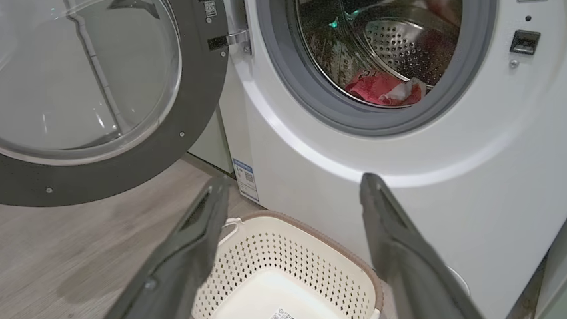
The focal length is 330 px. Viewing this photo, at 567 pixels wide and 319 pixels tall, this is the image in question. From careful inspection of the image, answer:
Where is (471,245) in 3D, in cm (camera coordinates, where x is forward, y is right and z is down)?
(46.0, 26.5, 12.2)

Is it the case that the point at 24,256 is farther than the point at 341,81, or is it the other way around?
the point at 24,256

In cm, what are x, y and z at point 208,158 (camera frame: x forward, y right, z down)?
(87.3, -19.9, -0.2)

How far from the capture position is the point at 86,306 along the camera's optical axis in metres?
0.68

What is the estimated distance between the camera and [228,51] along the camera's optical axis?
53.5cm

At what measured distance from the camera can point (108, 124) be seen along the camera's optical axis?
0.47 m

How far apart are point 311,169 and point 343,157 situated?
72 millimetres

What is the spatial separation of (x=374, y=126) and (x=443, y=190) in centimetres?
12.8

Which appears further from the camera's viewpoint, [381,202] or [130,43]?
[130,43]

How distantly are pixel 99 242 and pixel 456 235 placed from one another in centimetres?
78.5

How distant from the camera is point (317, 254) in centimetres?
58.6

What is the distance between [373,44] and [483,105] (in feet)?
1.39

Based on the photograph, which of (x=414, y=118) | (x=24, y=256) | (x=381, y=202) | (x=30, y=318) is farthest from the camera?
(x=24, y=256)

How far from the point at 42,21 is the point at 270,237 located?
49.3 centimetres

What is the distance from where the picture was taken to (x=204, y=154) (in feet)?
2.87

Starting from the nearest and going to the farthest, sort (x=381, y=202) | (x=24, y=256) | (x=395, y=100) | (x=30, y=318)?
(x=381, y=202), (x=395, y=100), (x=30, y=318), (x=24, y=256)

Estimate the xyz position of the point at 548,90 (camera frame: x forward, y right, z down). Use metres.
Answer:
(0.300, 0.258, -0.066)

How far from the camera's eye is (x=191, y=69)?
0.50 metres

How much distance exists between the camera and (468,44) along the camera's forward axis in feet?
1.09

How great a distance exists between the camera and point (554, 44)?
11.22 inches

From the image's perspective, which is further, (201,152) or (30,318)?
(201,152)

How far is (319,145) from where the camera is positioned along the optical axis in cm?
57.7

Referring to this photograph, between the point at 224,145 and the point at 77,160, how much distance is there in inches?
13.88
